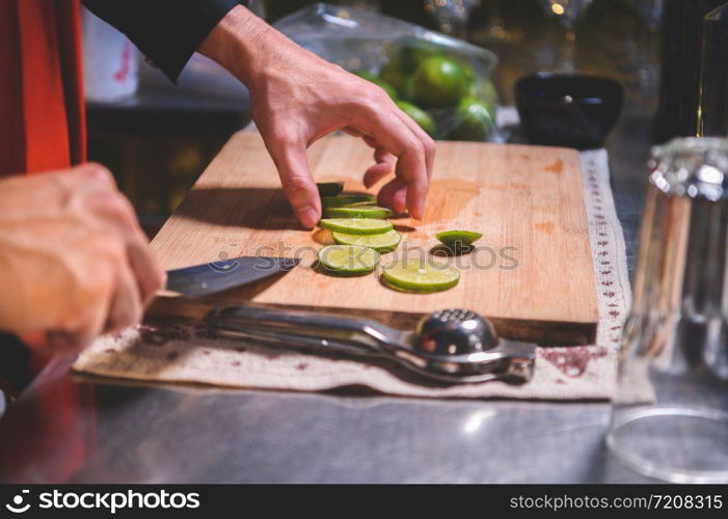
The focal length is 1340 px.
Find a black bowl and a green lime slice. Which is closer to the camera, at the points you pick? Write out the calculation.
Black bowl: at (568, 109), depth: about 123.7 cm
Green lime slice: at (420, 276), depth: about 89.6 cm
Depths: 89.6 < 123.7
Closer: green lime slice
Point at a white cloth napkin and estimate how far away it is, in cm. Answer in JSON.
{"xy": [381, 378], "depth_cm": 81.3}
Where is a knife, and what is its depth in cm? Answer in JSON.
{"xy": [225, 274], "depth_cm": 88.8}
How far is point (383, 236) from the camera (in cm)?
97.5
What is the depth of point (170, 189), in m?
1.766
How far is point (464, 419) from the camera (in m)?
0.785
